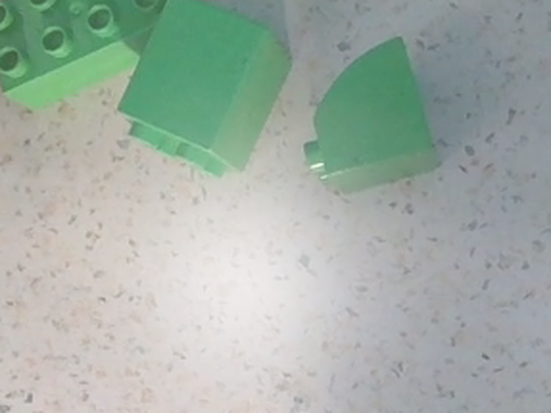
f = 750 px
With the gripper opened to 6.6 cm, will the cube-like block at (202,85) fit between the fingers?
Yes.

